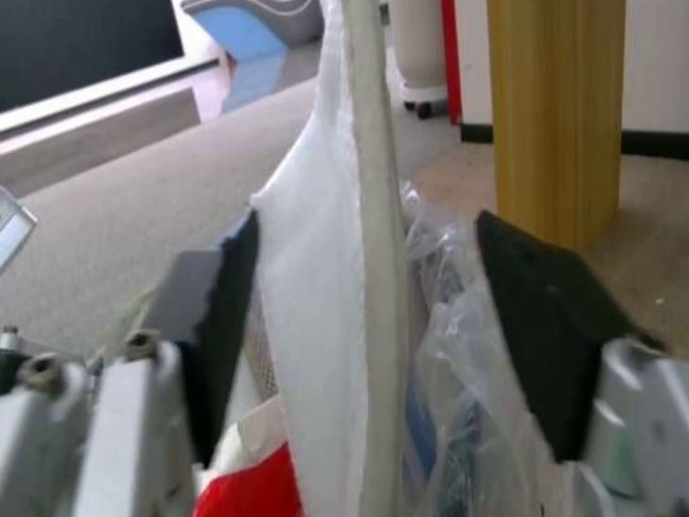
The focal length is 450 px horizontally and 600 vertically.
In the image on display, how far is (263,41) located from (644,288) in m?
5.18

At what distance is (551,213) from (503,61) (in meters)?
0.26

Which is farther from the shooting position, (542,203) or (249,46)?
(249,46)

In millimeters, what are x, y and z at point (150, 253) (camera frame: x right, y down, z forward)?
(-626, -12, 1435)

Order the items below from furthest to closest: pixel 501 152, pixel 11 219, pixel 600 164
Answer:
pixel 600 164 → pixel 501 152 → pixel 11 219

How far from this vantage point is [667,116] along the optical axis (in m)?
1.10

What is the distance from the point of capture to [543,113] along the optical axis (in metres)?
0.74

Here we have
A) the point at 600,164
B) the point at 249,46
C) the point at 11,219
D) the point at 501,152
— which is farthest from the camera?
the point at 249,46

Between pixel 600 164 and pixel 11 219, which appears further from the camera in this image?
pixel 600 164

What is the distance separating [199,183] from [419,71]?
100.3 cm

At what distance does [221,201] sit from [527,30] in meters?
1.26

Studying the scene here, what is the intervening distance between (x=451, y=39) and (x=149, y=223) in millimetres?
1218

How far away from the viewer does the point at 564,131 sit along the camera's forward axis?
801 millimetres

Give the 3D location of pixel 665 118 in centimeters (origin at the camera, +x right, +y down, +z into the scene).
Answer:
(78.5, -25.7, 110.2)

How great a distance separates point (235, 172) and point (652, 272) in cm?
156.3

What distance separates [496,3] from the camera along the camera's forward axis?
63.7 cm

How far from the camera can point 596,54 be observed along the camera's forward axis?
83.2cm

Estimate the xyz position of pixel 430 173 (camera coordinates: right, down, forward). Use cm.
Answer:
(27.0, -20.2, 141.9)

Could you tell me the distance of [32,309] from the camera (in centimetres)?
129.6

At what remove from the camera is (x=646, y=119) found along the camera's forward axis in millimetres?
1135

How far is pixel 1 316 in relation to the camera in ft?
4.23

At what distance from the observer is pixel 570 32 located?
0.76 metres
